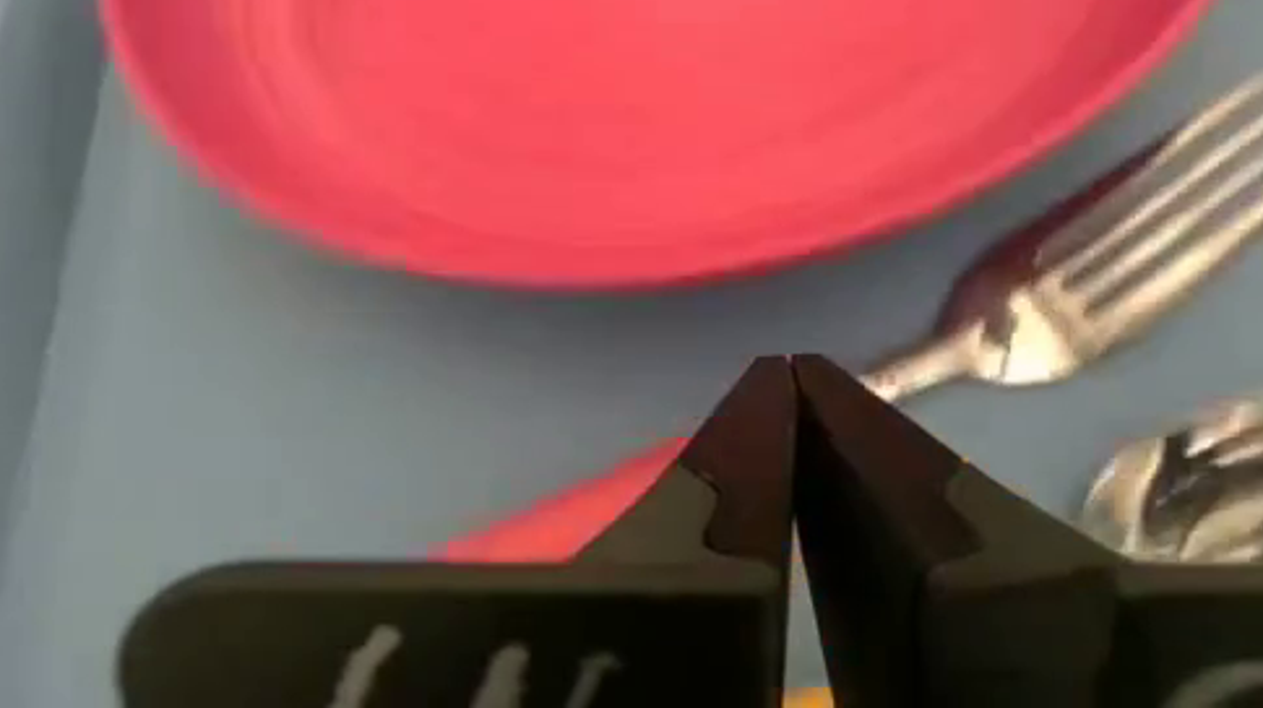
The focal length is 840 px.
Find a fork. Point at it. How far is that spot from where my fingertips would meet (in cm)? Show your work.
Where the fingertips would meet: at (784, 386), depth ≈ 10.9 cm
Fork: at (1053, 300), depth ≈ 14.5 cm
Forward = object depth - fingertip depth = 14.5 - 10.9 = 3.6 cm
Right of the fingertips ≈ 5.0 cm
Down from the fingertips ≈ -0.9 cm
Straight-line distance = √(forward² + right² + down²) = √(3.6² + 5.0² + (-0.9)²) = 6.2 cm
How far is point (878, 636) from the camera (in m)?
0.068
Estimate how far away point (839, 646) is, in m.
0.081
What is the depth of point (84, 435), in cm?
16.2
